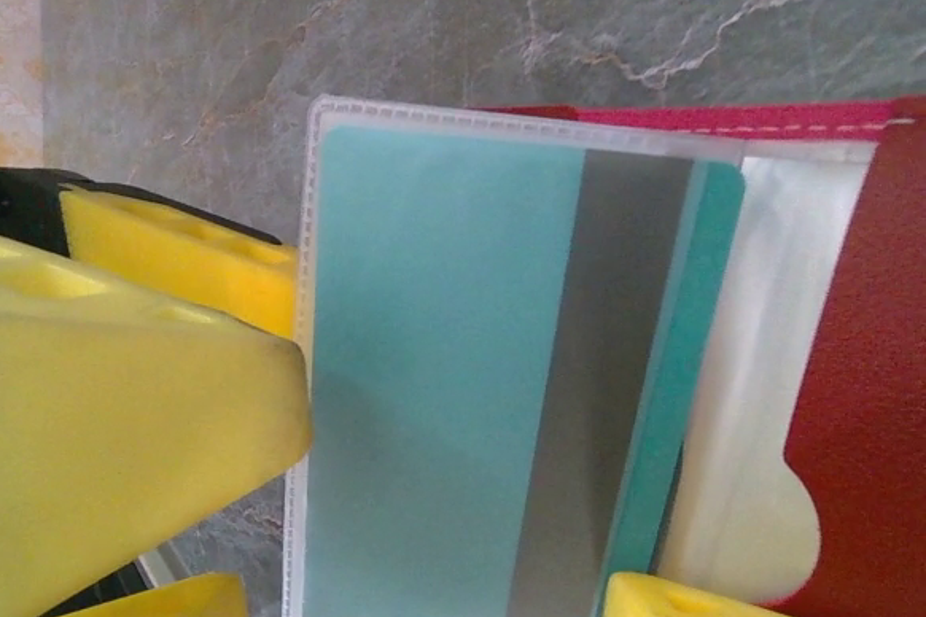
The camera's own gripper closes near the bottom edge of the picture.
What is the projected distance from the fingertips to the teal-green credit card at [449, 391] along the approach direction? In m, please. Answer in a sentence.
Measured along the approach axis, the fingertips are short of the teal-green credit card at [449, 391] by 0.015 meters.
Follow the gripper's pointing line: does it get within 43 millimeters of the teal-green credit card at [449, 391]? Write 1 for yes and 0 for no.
1
